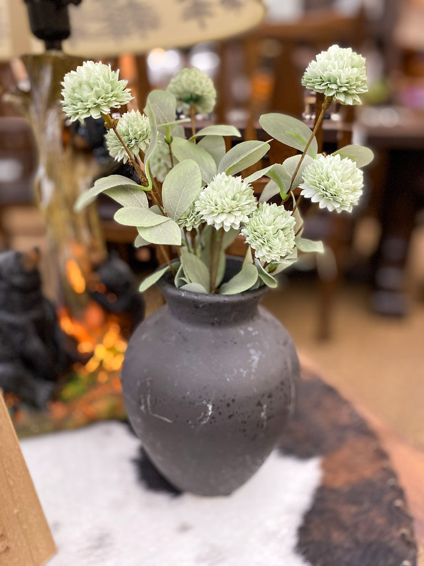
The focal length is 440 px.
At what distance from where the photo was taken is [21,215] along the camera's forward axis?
1.91 meters

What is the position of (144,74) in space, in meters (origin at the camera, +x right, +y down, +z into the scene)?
(-0.21, -0.66, 1.40)

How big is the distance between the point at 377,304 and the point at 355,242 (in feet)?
1.99

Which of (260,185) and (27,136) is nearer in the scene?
(260,185)

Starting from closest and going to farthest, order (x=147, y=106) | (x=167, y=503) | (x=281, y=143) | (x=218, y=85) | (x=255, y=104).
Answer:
(x=147, y=106) → (x=281, y=143) → (x=167, y=503) → (x=218, y=85) → (x=255, y=104)

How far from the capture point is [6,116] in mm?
1549

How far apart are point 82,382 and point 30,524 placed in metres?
0.35

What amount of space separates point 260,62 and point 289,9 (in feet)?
2.63

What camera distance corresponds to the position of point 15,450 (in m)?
0.50

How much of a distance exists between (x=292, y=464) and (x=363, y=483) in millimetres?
103

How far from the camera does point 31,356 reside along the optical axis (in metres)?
0.80

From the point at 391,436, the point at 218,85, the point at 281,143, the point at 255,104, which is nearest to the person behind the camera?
the point at 281,143

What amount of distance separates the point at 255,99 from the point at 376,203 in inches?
29.6

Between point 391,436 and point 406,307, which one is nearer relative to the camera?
point 391,436

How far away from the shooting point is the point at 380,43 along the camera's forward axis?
10.5ft

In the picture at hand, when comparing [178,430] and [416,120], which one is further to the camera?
[416,120]

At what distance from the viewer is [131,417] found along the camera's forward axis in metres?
0.56

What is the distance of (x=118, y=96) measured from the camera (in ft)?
1.25

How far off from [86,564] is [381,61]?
3533mm

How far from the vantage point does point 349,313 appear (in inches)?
79.0

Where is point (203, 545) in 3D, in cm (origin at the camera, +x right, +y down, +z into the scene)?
(-1, 33, 55)

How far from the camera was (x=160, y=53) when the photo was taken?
3.65ft

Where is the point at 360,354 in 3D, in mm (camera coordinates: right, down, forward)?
(579, 278, 1722)
